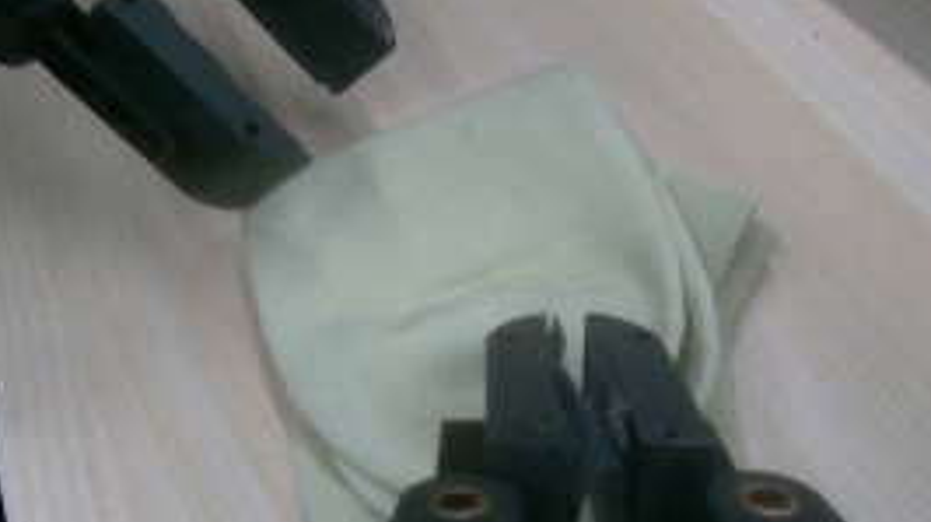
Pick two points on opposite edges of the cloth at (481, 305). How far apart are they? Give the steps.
Real size ≈ 9.2 cm
Endpoints: (289, 387), (743, 194)
Apparent size = √((743 − 289)² + (387 − 194)²) = 493 px
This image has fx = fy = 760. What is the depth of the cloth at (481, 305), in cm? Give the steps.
Depth = focal length × real size / apparent size = 760 × 9.2 / 493 = 14.2 cm
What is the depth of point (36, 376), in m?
0.158
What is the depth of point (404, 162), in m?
0.162
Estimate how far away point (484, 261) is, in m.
0.148
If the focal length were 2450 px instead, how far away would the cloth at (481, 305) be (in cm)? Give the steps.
Depth = focal length × real size / apparent size = 2450 × 9.2 / 493 = 45.7 cm
